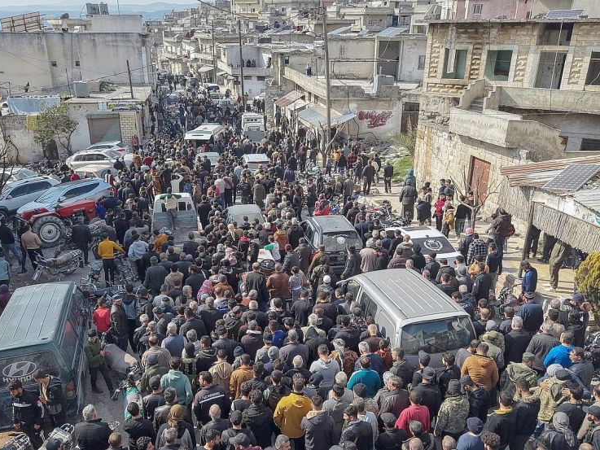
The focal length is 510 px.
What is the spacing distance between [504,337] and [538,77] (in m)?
17.4

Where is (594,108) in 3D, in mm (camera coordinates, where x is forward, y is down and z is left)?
(20057, -4389, -11079)

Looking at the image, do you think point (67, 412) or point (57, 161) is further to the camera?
point (57, 161)

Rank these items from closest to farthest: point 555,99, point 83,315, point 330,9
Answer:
1. point 83,315
2. point 555,99
3. point 330,9

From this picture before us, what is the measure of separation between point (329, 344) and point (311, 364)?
2.38ft

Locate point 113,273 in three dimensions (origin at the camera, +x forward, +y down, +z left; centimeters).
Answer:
(1222, 116, 451)

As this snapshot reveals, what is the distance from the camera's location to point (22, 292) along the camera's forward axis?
8.66 metres

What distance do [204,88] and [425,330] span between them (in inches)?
1799

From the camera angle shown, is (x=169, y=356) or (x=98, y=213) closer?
(x=169, y=356)

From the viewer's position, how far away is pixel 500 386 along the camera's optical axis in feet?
25.4

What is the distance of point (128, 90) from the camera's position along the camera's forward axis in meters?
35.4

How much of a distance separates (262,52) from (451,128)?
102 feet

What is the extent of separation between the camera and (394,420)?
6.00 m

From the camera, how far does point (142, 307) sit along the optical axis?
9.62m

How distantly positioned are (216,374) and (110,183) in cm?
1254

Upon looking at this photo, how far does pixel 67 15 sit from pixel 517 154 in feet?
171

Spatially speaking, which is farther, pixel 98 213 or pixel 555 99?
pixel 555 99

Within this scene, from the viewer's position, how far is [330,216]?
1295 centimetres

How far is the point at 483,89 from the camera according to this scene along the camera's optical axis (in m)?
21.5

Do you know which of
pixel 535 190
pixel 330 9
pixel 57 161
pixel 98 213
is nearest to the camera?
pixel 535 190

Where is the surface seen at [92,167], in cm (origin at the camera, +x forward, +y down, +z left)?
(2181, -250, 899)

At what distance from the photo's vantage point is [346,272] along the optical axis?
11143 millimetres

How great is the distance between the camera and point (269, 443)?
255 inches
